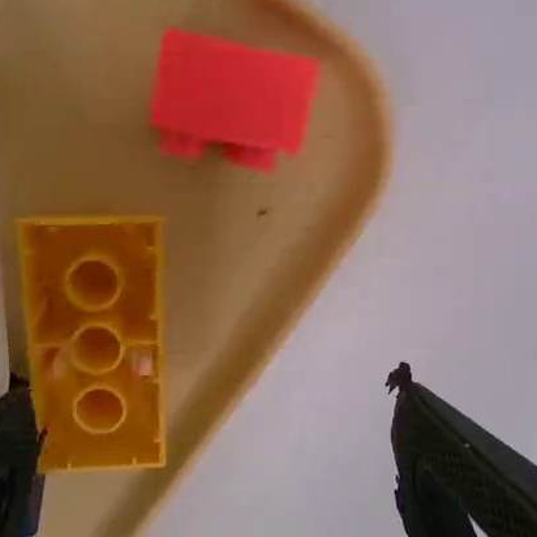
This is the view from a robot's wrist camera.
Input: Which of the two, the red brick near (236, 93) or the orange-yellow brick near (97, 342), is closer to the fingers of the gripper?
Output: The orange-yellow brick
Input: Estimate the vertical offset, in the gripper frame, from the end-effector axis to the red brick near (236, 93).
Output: 5.2 cm up
